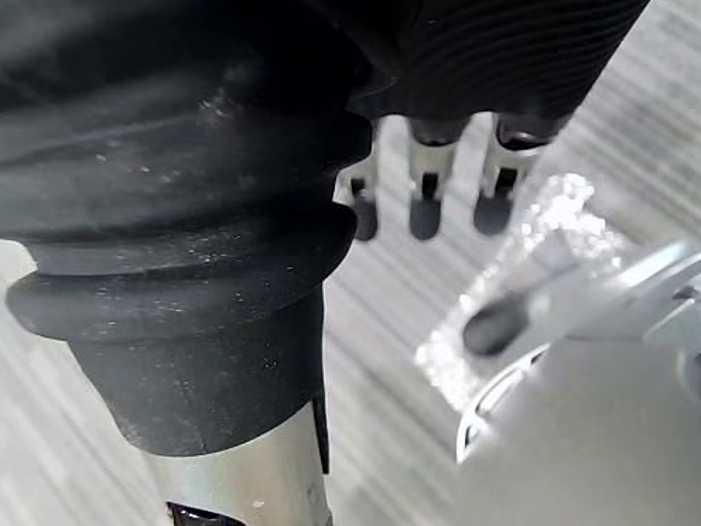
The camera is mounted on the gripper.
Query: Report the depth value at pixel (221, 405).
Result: 7.3 cm
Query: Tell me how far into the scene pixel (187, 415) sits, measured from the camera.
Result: 7.3 cm
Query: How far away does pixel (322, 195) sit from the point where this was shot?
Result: 7.3 cm
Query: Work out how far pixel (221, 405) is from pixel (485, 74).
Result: 9.2 cm
